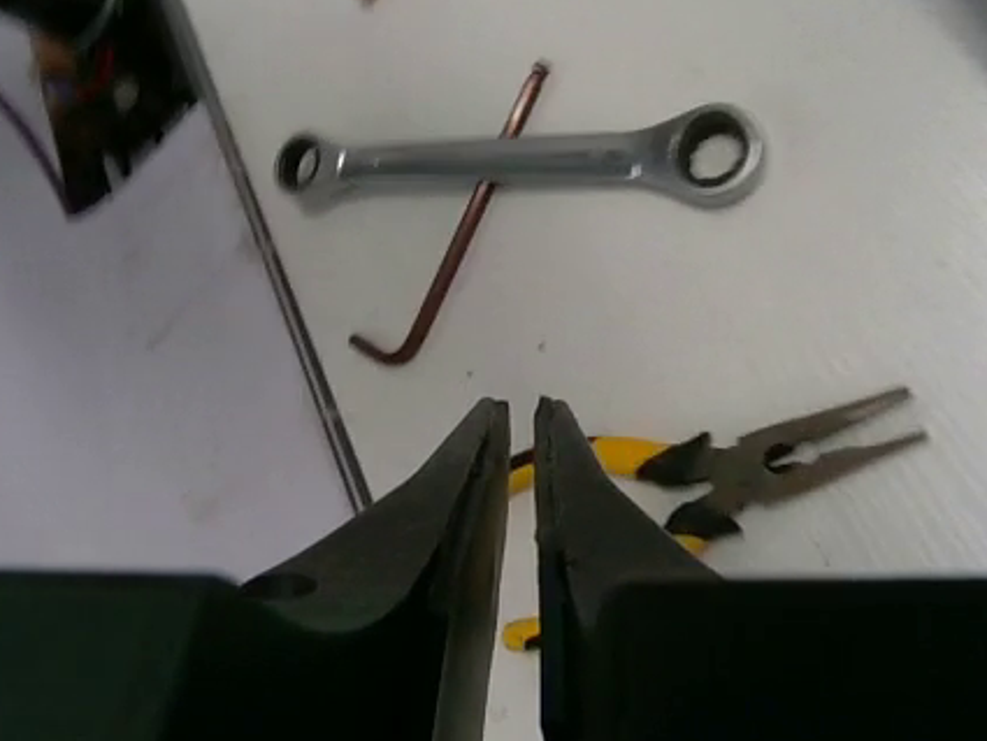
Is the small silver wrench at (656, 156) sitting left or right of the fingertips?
Right.
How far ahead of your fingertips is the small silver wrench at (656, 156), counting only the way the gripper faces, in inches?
About 7 inches.
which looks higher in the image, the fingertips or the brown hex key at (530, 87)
In the image, the brown hex key at (530, 87) appears higher than the fingertips.
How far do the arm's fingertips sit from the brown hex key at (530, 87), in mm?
258 millimetres away.
